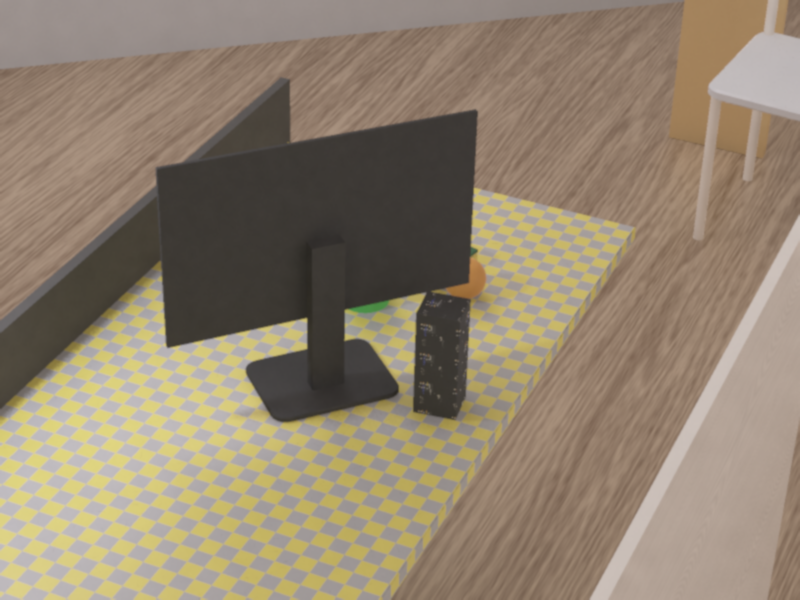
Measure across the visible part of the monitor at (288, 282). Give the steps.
Actual span ≈ 51.4 cm
Endpoints: (163, 305), (470, 249)
Span in the image = √((470 - 163)² + (305 - 249)²) = 312 px
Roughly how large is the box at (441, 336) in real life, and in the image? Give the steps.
Actual span ≈ 20.3 cm
Endpoints: (437, 416), (444, 294)
Span in the image = √((444 - 437)² + (416 - 294)²) = 122 px
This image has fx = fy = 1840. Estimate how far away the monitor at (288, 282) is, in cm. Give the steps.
Depth = focal length × actual span / span in the image = 1840 × 51.4 / 312 = 303.1 cm
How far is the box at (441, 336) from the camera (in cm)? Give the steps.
Depth = focal length × actual span / span in the image = 1840 × 20.3 / 122 = 306.2 cm
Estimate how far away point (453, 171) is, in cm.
289.0
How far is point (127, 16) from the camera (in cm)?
581.4
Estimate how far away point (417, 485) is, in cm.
279.9
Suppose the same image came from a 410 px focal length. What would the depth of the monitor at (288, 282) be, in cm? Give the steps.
Depth = focal length × actual span / span in the image = 410 × 51.4 / 312 = 67.5 cm
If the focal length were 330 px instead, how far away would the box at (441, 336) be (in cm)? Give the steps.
Depth = focal length × actual span / span in the image = 330 × 20.3 / 122 = 54.9 cm
